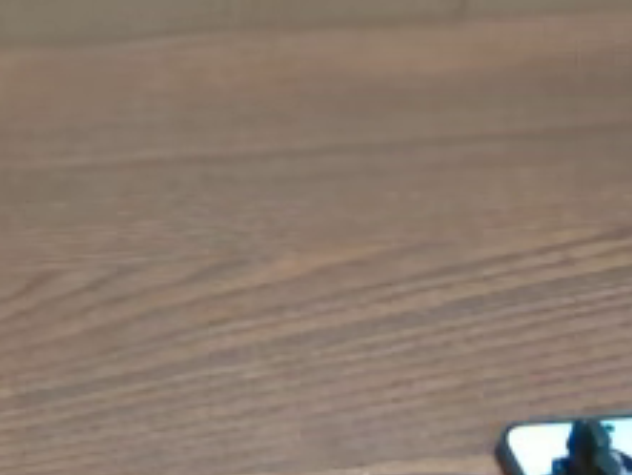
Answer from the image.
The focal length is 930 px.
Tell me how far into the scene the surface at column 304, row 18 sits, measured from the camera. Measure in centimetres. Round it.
The camera is separated from the surface at column 304, row 18 by 63 centimetres.
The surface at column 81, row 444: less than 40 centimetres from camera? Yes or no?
Yes
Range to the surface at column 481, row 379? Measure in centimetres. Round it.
Relative to the camera, the surface at column 481, row 379 sits at a depth of 37 centimetres.
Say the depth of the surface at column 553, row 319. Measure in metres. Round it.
The surface at column 553, row 319 has a depth from the camera of 0.40 metres.
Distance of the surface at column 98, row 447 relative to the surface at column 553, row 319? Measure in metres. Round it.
The surface at column 553, row 319 and the surface at column 98, row 447 are 0.19 metres apart.
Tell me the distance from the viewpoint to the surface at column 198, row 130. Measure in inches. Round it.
Along the camera's viewing axis, the surface at column 198, row 130 is 20 inches out.
